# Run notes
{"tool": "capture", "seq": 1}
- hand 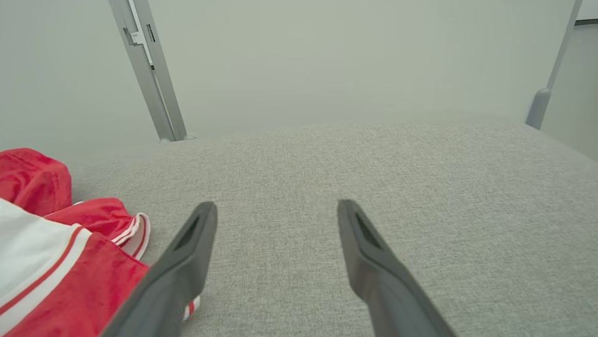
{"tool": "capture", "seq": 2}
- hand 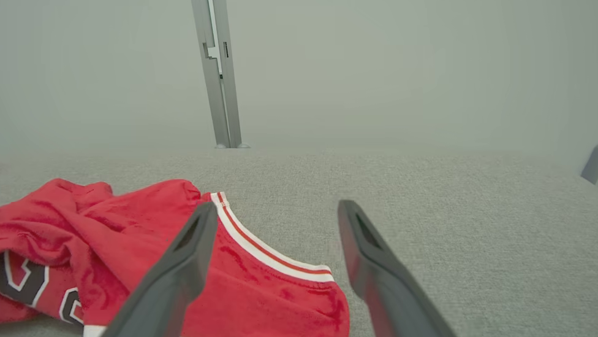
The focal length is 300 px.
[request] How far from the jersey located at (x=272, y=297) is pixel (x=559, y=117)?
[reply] 900 mm
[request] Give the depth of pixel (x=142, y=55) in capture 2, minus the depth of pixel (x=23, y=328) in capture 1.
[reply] 583 mm
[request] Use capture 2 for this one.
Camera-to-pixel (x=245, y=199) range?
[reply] 340 mm
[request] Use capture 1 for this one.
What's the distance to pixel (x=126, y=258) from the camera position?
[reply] 185 mm
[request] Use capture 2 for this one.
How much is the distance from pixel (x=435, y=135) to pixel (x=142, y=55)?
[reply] 764 mm
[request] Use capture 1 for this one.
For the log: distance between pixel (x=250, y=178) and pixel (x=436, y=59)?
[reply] 641 mm
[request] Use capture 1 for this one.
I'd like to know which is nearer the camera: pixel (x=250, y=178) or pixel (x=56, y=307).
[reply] pixel (x=56, y=307)
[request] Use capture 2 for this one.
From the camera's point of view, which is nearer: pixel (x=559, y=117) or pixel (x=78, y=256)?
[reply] pixel (x=78, y=256)
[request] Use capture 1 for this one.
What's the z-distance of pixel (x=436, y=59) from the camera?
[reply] 762 mm
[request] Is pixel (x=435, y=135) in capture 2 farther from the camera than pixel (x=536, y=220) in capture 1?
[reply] yes
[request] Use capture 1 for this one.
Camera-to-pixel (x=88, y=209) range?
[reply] 237 mm
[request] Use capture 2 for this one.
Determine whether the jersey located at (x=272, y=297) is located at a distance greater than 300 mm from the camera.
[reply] no
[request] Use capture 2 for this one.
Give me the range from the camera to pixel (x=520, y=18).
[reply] 692 mm
